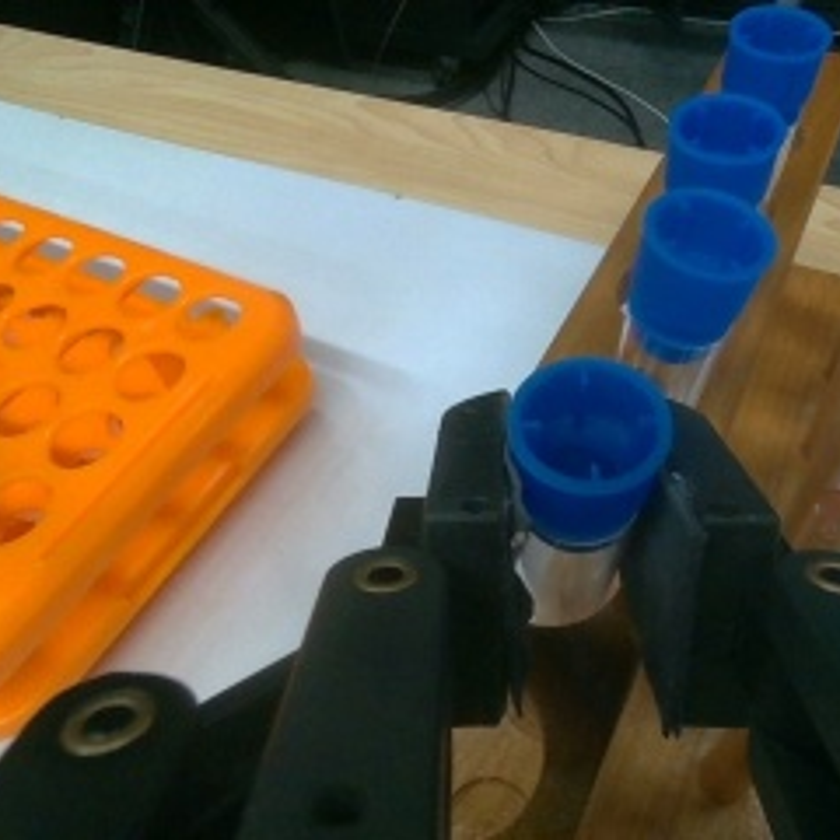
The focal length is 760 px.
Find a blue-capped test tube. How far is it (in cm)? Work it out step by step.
Location: (708, 246)
Opposite edges: (636, 262), (738, 316)
Size in pixels = sqrt((738 - 636)**2 + (316 - 262)**2) = 115 px
Actual size ~ 1.5 cm
Depth = focal length * actual size / size in pixels = 760 * 1.5 / 115 = 9.9 cm
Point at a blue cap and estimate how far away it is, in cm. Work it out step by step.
Location: (589, 411)
Opposite edges: (589, 358), (589, 544)
Size in pixels = 544 - 358 = 186 px
Actual size ~ 2.1 cm
Depth = focal length * actual size / size in pixels = 760 * 2.1 / 186 = 8.6 cm
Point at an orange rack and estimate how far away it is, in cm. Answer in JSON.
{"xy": [33, 390], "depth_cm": 19.5}
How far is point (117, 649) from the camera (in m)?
0.199
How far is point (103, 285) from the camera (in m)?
0.221
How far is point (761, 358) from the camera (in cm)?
22.5
